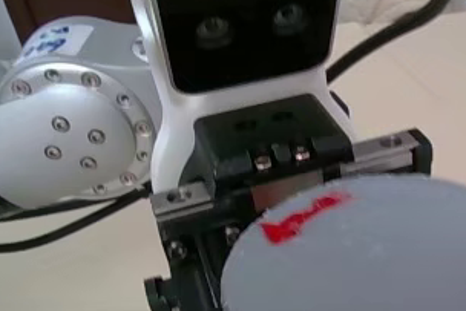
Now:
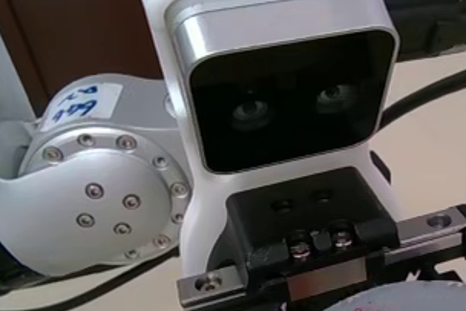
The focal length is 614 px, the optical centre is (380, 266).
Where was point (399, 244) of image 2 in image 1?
[353, 160]
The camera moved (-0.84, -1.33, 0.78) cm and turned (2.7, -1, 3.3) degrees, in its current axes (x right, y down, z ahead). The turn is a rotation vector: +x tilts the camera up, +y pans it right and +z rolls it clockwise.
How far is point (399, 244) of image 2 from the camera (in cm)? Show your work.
Match in image 1: (353, 160)
Lens distortion: small
Without the rotation = (353, 160) rotated by (-2.7, 1, -3.3) degrees = (359, 191)
Shift in y = 191 - 244 = -53 px
Pixels from centre = 191 - 266 = -75 px
Depth = (focal length * move down - pixels from centre * move ahead) / shift = (614 * (-1.33) - (-75) * 0.78) / (-53) = (-816.62 - (-58.5)) / (-53) = -758.12 / (-53) = 14.3 cm
